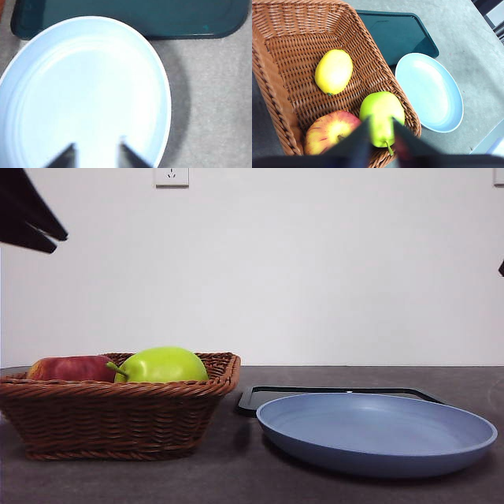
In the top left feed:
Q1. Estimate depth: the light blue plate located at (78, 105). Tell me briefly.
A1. 31.7 cm.

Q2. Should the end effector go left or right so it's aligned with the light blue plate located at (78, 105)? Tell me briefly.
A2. Hmm, left.

